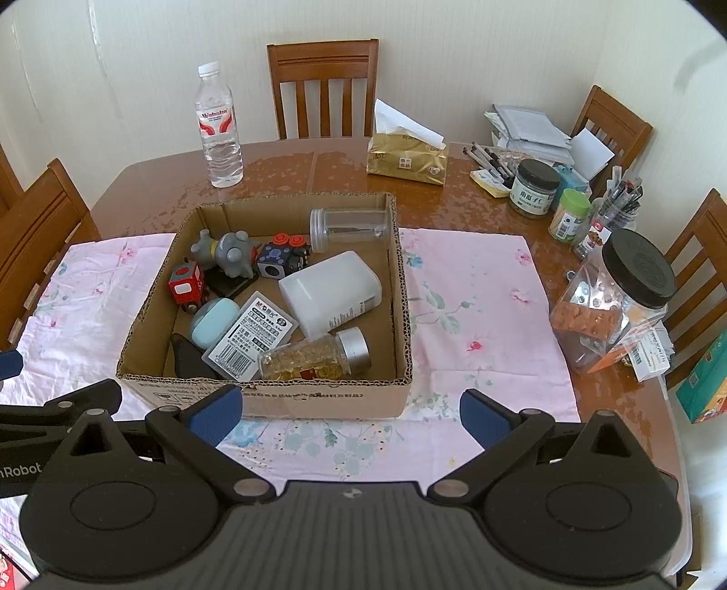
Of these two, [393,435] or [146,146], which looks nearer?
[393,435]

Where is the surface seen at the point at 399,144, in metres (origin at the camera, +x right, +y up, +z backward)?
(0.073, 0.273, -0.499)

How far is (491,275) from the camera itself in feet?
1.320

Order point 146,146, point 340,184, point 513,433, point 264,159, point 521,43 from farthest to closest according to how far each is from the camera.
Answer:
point 146,146 > point 521,43 > point 264,159 > point 340,184 > point 513,433

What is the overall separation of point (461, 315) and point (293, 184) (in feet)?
1.143

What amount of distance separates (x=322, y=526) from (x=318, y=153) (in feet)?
2.103

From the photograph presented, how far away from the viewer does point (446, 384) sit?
31.7 cm

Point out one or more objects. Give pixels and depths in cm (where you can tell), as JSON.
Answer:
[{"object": "grey figurine", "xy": [227, 254], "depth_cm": 34.3}, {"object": "open cardboard box", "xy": [400, 291], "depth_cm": 29.0}, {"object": "pale blue case", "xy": [214, 320], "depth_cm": 31.5}, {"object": "clear jar", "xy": [350, 227]}, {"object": "red toy train", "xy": [185, 284], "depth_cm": 31.2}, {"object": "metal cap", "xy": [354, 350], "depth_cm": 27.9}]

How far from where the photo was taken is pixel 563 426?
8.0 cm

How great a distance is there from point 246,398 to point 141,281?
0.899 feet

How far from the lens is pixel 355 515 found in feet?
0.161

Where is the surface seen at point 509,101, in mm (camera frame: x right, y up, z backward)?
(629, 853, -1070)

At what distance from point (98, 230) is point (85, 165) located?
49.07 inches

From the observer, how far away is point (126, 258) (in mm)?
424

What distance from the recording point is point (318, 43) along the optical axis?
883 mm

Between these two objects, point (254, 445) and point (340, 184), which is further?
point (340, 184)

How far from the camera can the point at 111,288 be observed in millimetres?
388

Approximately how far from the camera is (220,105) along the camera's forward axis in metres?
0.415
